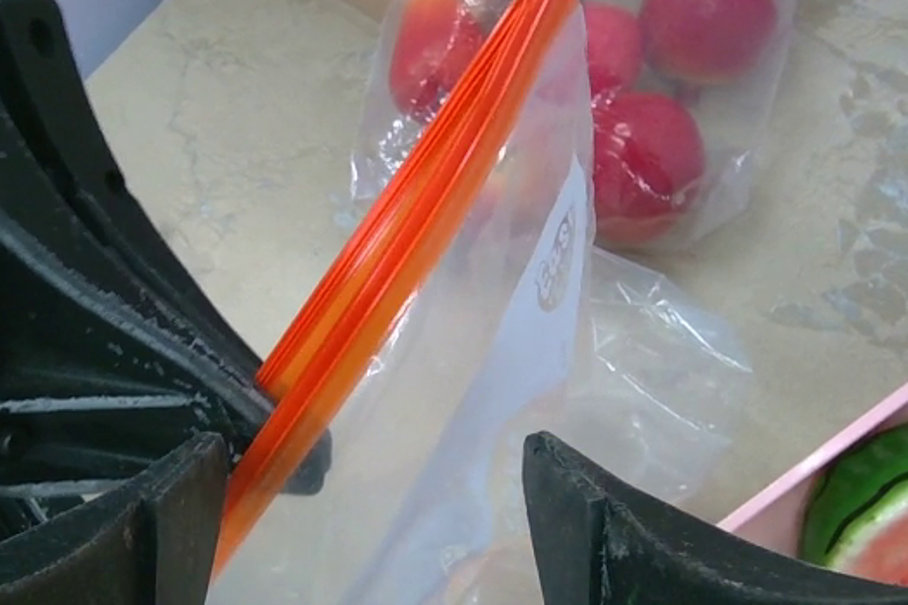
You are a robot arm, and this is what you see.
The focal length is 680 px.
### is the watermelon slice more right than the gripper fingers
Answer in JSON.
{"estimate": true}

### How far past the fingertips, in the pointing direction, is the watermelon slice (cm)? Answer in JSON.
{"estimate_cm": 4.4}

